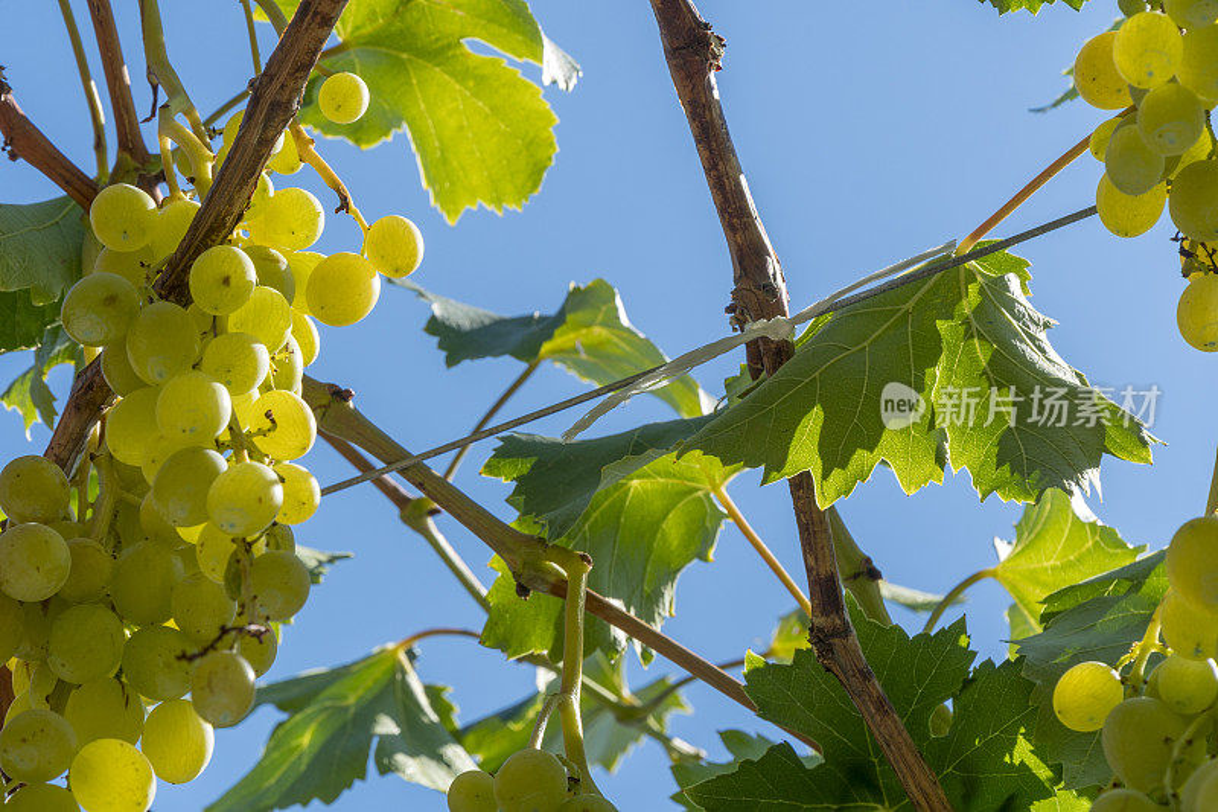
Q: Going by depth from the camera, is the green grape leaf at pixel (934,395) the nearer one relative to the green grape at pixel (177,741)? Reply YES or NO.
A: NO
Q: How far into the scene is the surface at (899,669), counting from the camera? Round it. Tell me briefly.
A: Roughly 48 centimeters.
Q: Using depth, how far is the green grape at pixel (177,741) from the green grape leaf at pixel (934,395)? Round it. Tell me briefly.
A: approx 25 centimeters
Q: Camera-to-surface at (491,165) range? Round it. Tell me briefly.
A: 65 centimeters from the camera.
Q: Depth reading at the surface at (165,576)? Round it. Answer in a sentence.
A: It's about 38 centimeters away.
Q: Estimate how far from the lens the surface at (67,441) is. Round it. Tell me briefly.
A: Roughly 40 centimeters.
